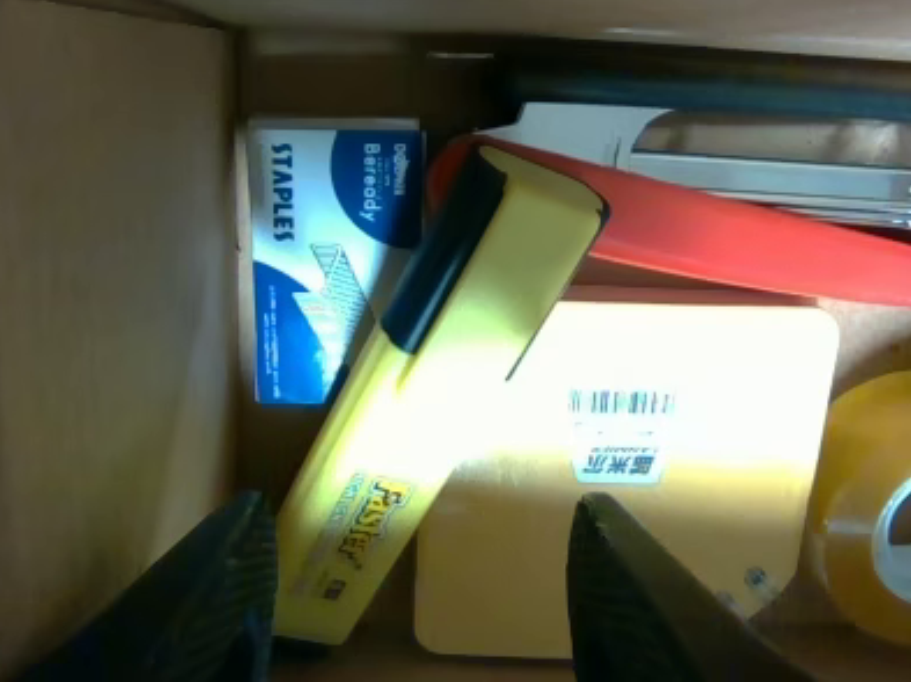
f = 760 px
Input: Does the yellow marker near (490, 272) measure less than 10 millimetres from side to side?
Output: no
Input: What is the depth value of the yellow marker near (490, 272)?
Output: 110 millimetres
